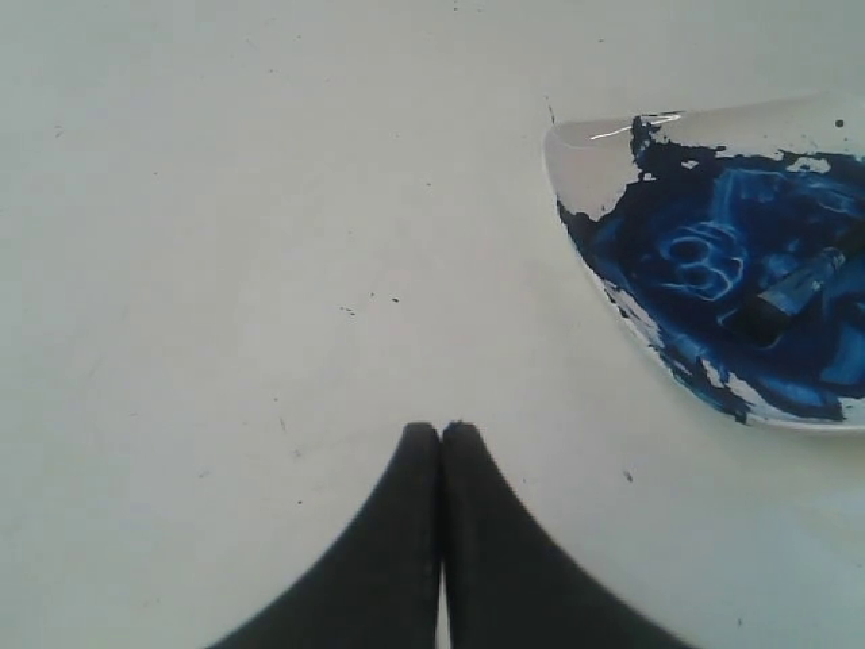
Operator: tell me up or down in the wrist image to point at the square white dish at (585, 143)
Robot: Up
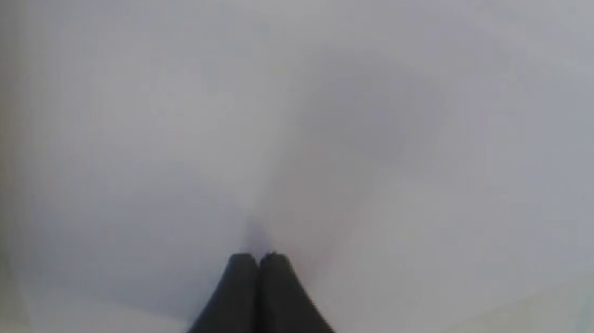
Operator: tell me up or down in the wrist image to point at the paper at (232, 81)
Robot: Up
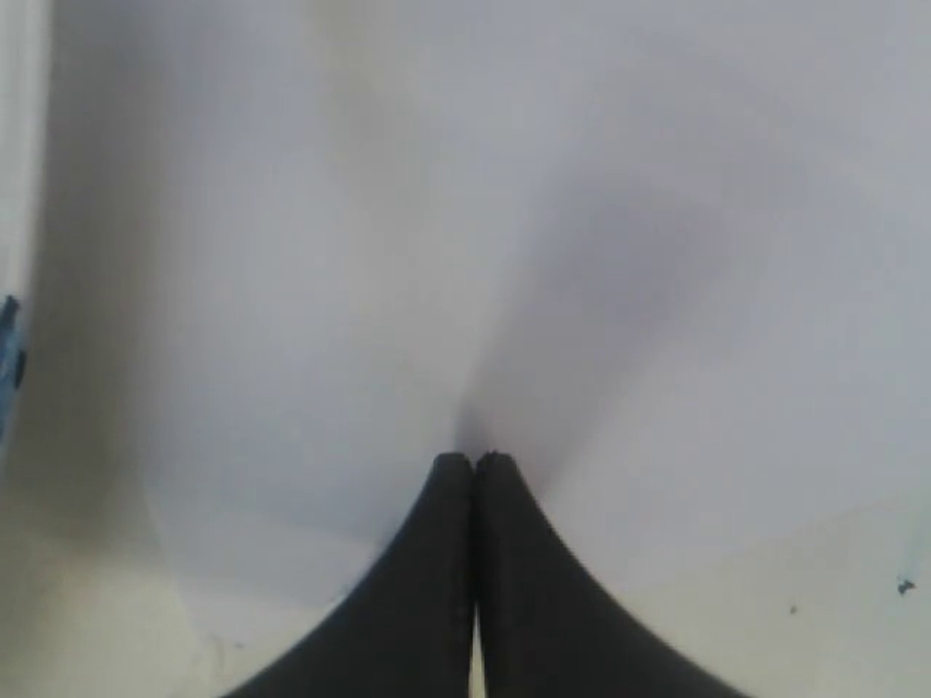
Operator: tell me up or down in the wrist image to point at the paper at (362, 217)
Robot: Up
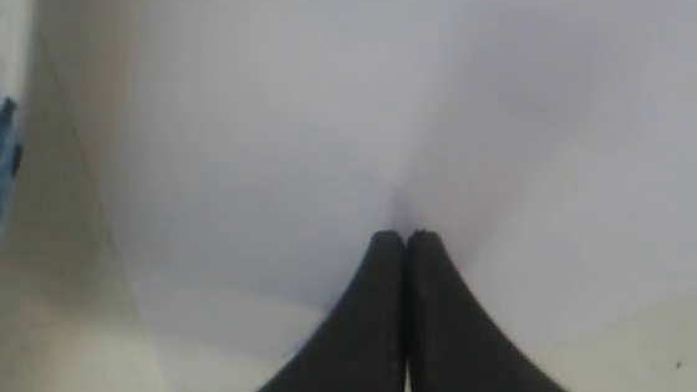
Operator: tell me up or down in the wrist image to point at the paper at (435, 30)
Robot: Up
